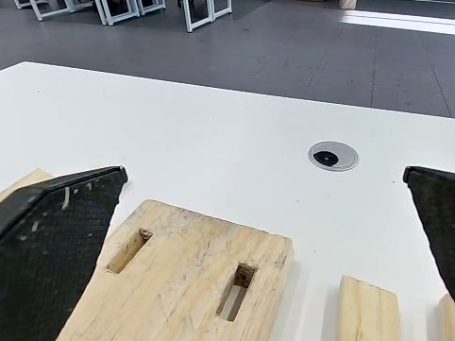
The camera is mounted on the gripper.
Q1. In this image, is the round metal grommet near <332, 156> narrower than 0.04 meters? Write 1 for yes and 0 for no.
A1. 0

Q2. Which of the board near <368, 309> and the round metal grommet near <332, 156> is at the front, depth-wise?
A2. The board

